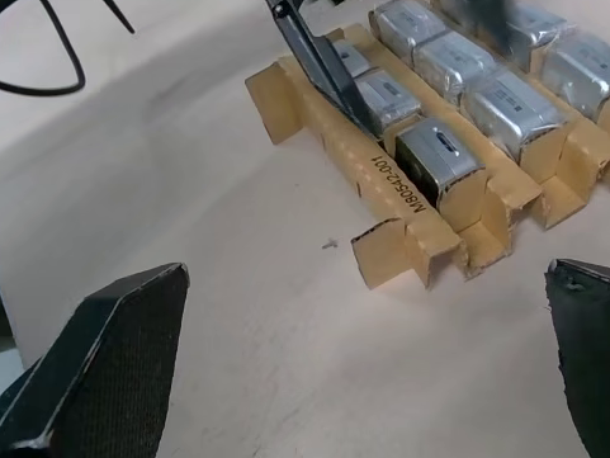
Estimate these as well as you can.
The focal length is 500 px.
**Question:** Which is farther out, the spot at 557,146 or the cameras at 462,65?
**Answer:** Of the spot at 557,146 and the cameras at 462,65, the more remote from the camera is the cameras at 462,65.

**Question:** Which is farther out, the spot at 19,184 or the spot at 313,256?
**Answer:** Of the spot at 19,184 and the spot at 313,256, the more remote from the camera is the spot at 19,184.

**Question:** Which is farther out, the spot at 113,136 or the spot at 336,421?
**Answer:** Of the spot at 113,136 and the spot at 336,421, the more remote from the camera is the spot at 113,136.

**Question:** Which is farther out, the spot at 239,152 or the spot at 364,203?
**Answer:** Of the spot at 239,152 and the spot at 364,203, the more remote from the camera is the spot at 239,152.

**Question:** how far away is the cameras at 462,65 from the spot at 19,184
**Answer:** Measured in 3D, the distance from the spot at 19,184 to the cameras at 462,65 is 33.1 centimeters.

**Question:** Between the spot at 239,152 and the spot at 364,203, how far is it?
**Answer:** In the real scene, the spot at 364,203 and the spot at 239,152 are separated by 10.4 centimeters, point to point.

